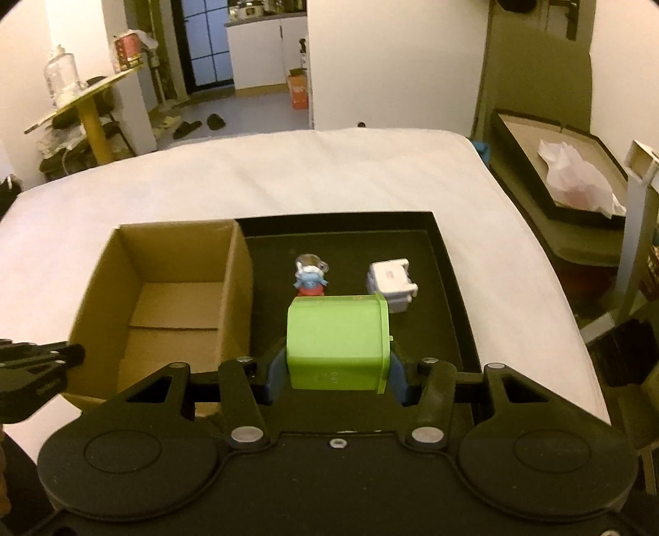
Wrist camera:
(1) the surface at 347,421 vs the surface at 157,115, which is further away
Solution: surface at 157,115
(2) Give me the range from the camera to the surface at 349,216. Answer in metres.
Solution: 0.407
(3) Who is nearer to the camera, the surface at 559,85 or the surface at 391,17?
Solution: surface at 559,85
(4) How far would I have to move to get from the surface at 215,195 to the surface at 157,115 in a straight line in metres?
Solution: 2.716
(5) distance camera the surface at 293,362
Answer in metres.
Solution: 0.122
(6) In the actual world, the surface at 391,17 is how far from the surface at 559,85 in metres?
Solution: 0.934
